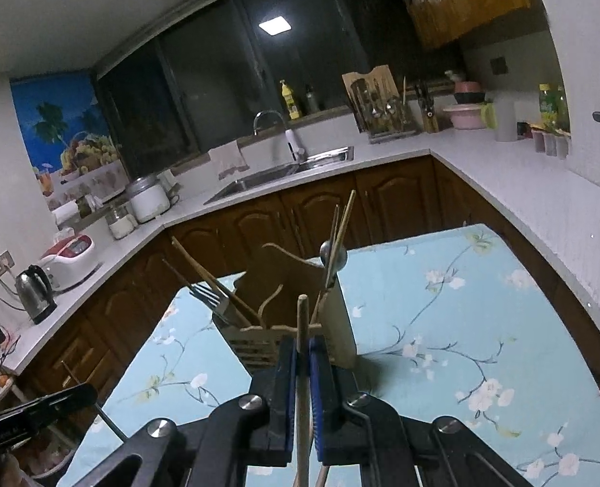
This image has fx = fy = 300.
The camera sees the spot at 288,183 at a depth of 1.32 metres.
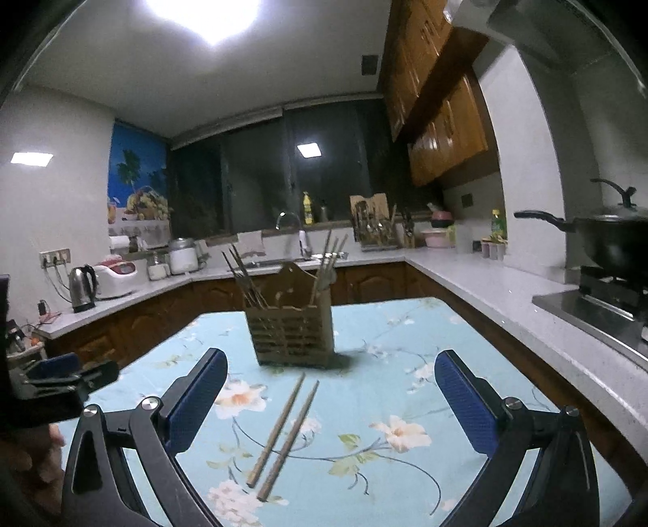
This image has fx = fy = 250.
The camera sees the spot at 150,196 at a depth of 1.86 metres.
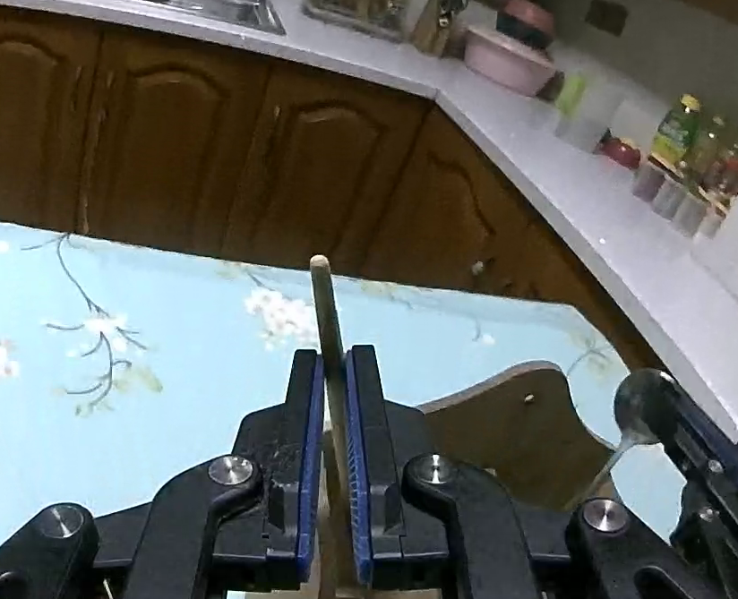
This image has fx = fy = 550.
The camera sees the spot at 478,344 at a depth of 0.51 metres.
